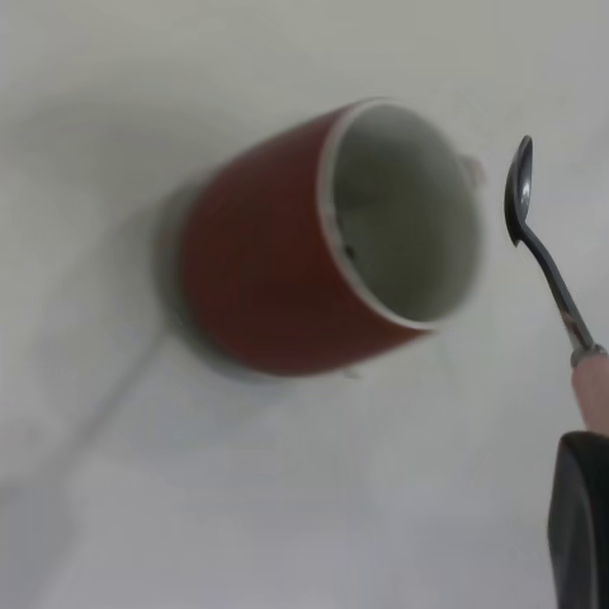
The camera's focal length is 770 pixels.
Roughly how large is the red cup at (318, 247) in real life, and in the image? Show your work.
True size ≈ 11.4 cm
Opposite edges: (188, 304), (470, 183)
Apparent size = sqrt((470 - 188)^2 + (304 - 183)^2) = 307 px
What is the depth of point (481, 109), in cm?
45.5
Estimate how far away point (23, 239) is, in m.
0.26
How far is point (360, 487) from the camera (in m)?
0.34
